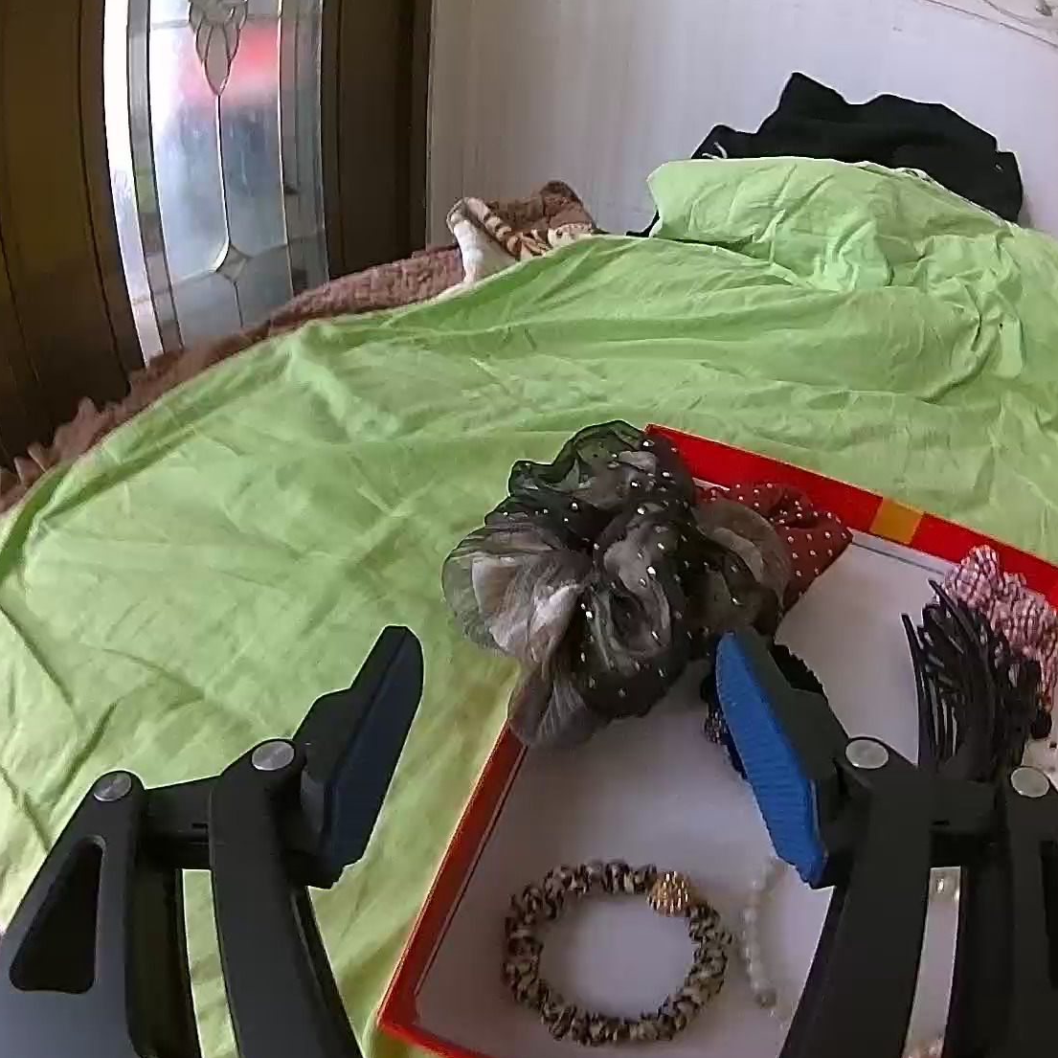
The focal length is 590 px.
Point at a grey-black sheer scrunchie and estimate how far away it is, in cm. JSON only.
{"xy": [596, 583], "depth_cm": 14.9}
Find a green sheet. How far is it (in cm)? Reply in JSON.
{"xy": [290, 468], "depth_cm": 26.4}
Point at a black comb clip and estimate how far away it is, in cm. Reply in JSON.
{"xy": [970, 688], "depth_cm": 16.7}
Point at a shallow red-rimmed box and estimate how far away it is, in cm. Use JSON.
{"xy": [443, 880], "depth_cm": 11.8}
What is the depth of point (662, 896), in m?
0.13
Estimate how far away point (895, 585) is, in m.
0.26
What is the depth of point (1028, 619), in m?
0.20
